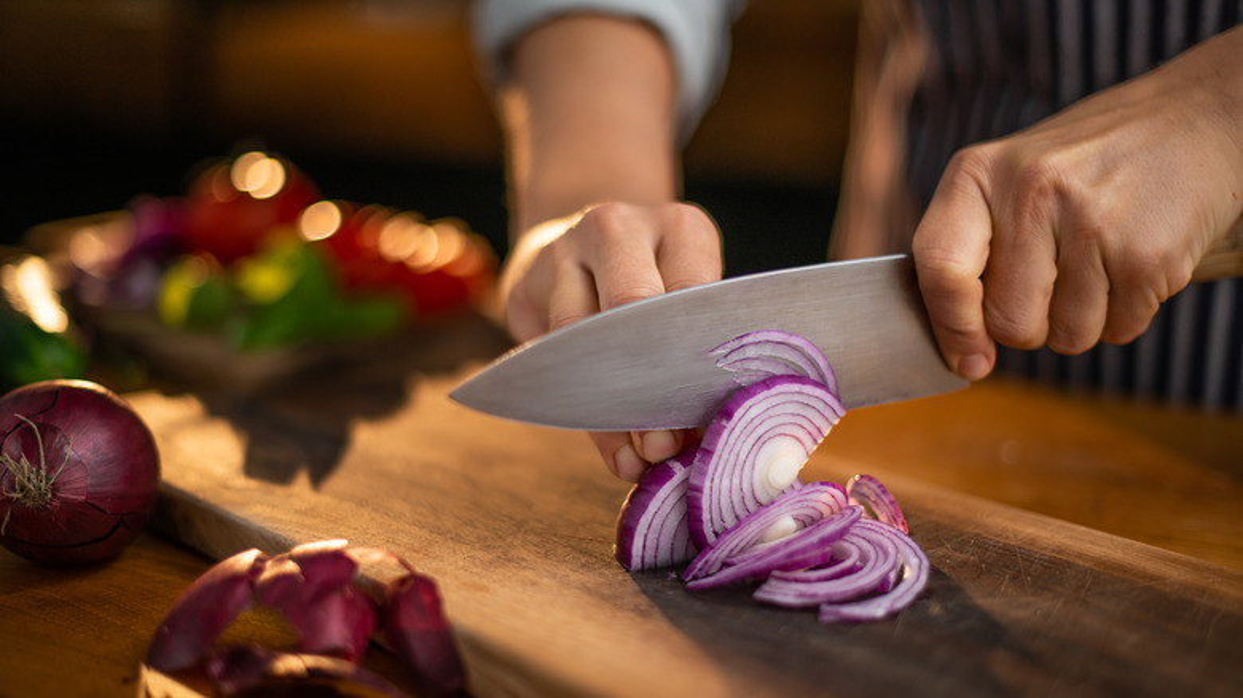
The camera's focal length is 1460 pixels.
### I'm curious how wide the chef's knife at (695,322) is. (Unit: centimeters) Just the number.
4.9

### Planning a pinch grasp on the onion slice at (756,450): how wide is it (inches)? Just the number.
1.5

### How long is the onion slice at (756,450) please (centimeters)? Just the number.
7.0

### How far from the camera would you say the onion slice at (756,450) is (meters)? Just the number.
0.520

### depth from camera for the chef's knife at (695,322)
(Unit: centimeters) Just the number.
53.4

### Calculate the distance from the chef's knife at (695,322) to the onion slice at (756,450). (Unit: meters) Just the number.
0.052

